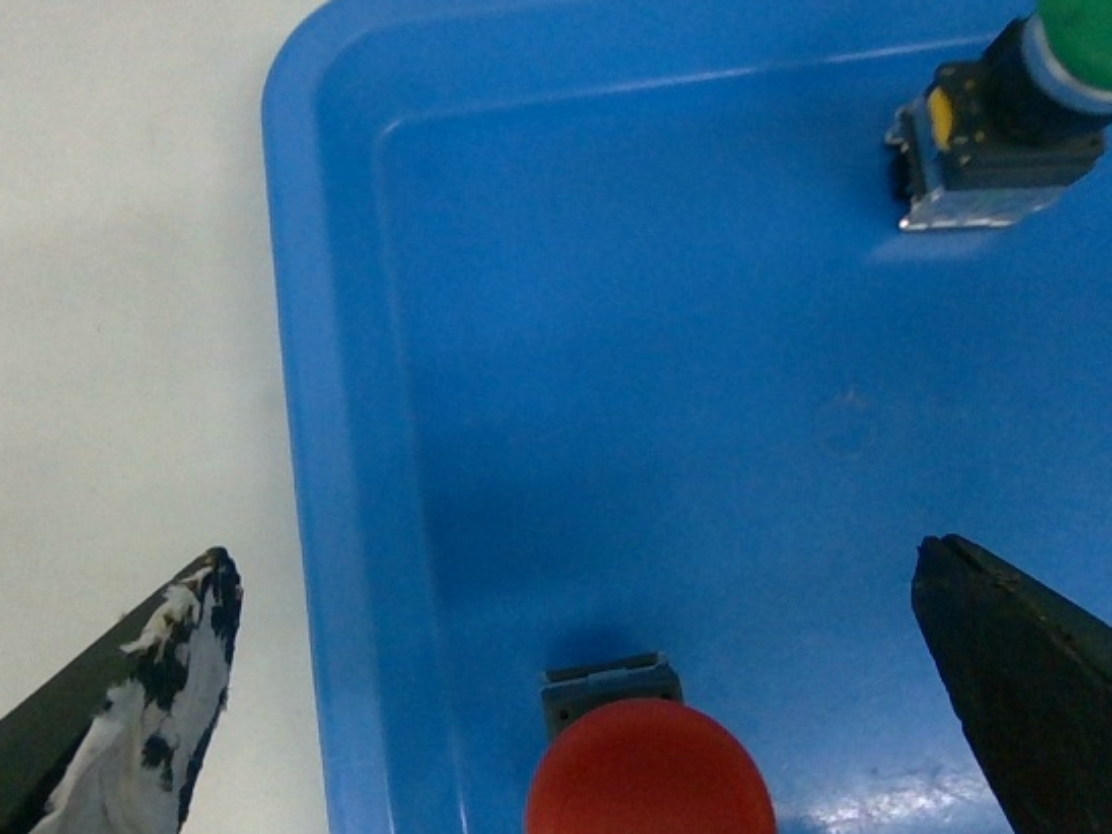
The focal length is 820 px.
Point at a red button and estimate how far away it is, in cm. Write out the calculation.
Position in the image: (650, 804)
Opposite edges: (536, 777), (761, 777)
Apparent size = 761 − 536 = 225 px
Real size ≈ 3.5 cm
Depth = focal length × real size ÷ apparent size = 820 × 3.5 ÷ 225 = 12.8 cm
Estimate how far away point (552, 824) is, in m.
0.128
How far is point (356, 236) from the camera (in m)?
0.215
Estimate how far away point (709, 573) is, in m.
0.208
